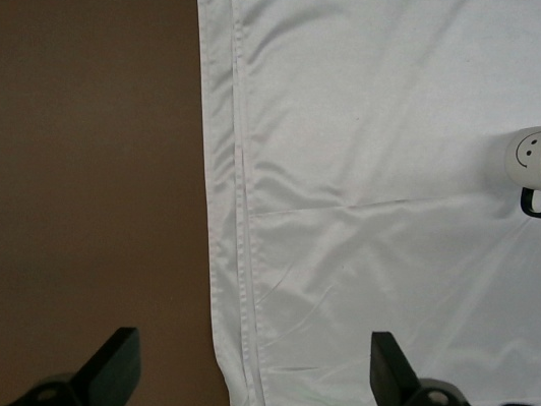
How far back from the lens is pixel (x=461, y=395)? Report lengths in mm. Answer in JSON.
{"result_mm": 609}
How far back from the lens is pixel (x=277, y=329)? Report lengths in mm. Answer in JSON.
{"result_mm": 595}
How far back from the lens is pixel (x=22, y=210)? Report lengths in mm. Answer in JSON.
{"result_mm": 567}
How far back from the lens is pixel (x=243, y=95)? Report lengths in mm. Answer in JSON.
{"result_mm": 539}
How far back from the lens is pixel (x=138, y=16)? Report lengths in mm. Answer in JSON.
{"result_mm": 525}
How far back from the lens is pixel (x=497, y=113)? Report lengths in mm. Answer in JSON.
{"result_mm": 542}
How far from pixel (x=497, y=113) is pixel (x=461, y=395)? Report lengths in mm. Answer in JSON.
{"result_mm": 434}
